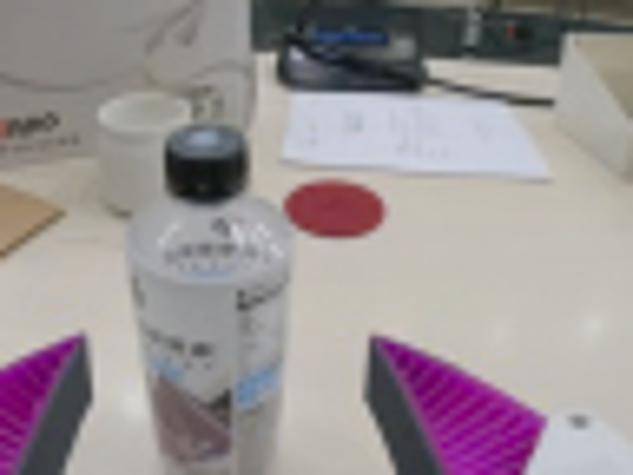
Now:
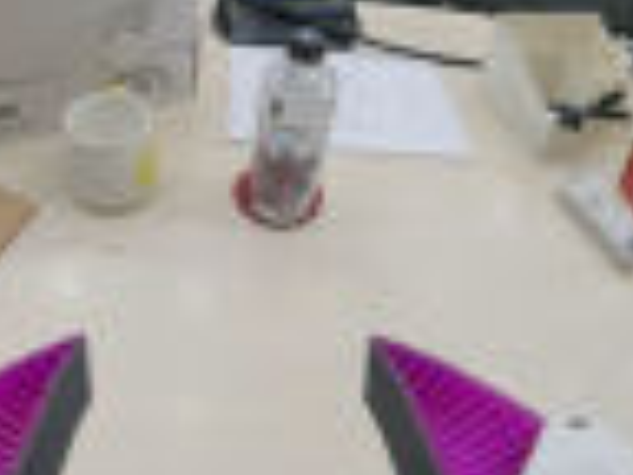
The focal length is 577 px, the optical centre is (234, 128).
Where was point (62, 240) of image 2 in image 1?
[84, 240]
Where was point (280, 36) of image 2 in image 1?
[343, 83]
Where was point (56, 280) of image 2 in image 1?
[69, 275]
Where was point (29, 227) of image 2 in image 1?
[51, 228]
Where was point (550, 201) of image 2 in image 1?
out of view
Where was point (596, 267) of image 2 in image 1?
out of view
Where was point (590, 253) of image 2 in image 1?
out of view
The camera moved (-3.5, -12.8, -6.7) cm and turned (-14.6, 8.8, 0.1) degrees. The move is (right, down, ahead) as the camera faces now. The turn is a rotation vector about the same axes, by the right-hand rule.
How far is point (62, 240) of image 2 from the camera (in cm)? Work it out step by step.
Match in image 1: (84, 240)
Lens distortion: too large to triangulate
Depth by eye ≈ 52.0 cm
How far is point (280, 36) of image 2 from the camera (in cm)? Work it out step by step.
Match in image 1: (343, 83)
Lens distortion: small
Without the rotation = (343, 83) rotated by (14.6, -8.8, -0.1) degrees = (256, -70)
Disparity in y = -70 - 36 = -106 px
Pixels from centre = -70 - 128 = -198 px
Depth = (focal length · move down - pixels from centre · move ahead) / disparity = (577 · (-12.8) - (-198) · (-6.7)) / (-106) = (-7385.6 - 1326.6) / (-106) = -8712.2 / (-106) = 82.2 cm
